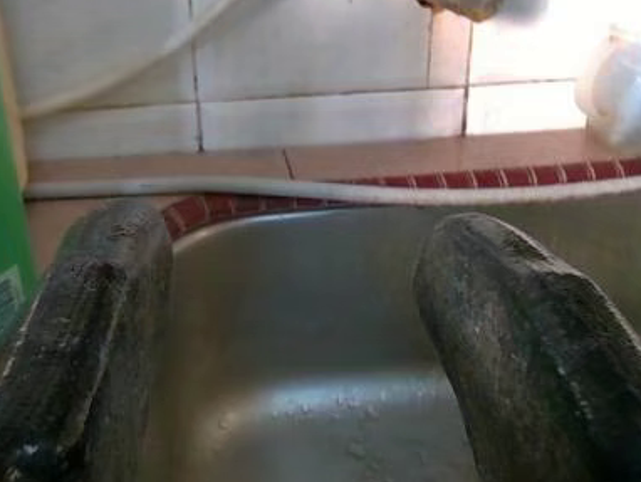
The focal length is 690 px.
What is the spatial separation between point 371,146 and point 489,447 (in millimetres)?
406

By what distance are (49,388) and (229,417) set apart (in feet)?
1.24

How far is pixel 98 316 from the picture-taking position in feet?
0.22

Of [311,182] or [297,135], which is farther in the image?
[297,135]

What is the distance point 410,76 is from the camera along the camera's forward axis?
0.47m

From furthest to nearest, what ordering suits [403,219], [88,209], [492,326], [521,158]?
[521,158], [403,219], [88,209], [492,326]

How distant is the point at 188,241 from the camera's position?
0.38 m

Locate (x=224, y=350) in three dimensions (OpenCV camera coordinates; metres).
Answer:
(-0.059, 0.065, 0.411)

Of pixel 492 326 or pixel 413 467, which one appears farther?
pixel 413 467

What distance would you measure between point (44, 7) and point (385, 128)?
245mm

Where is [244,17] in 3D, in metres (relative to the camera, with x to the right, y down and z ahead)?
(-0.050, -0.147, 0.431)

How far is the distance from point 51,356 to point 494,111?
1.547ft

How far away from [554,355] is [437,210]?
35.4 centimetres

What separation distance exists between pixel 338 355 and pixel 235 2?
0.778 feet

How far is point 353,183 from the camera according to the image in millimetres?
426

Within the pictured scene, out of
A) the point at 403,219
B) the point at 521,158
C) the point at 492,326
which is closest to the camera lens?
the point at 492,326

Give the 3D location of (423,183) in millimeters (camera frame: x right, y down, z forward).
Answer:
(64, -37, 430)

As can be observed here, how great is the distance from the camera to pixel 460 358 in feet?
0.30

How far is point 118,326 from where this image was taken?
0.07 metres

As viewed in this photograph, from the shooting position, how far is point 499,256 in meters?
0.09

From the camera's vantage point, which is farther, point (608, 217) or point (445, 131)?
point (445, 131)

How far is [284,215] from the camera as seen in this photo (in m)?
0.41

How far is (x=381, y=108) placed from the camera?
479 millimetres
